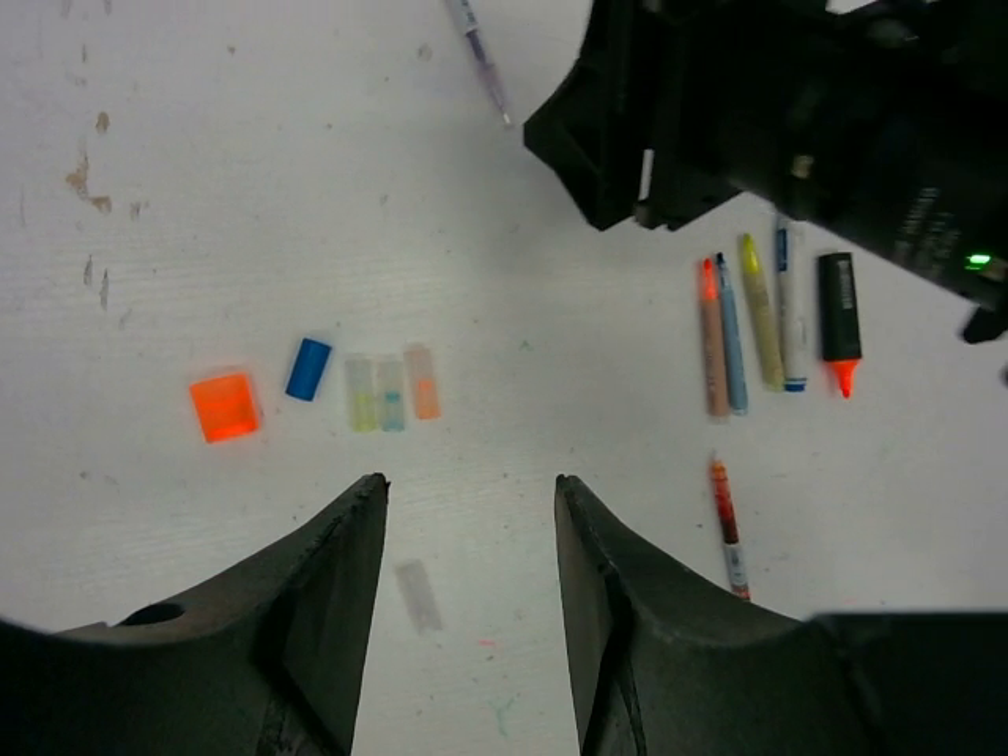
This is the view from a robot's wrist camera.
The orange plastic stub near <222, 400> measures 3 cm across.
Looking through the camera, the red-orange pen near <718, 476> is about 40 cm away.
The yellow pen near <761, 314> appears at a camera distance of 40 cm.
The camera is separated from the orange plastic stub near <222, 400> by 31 cm.
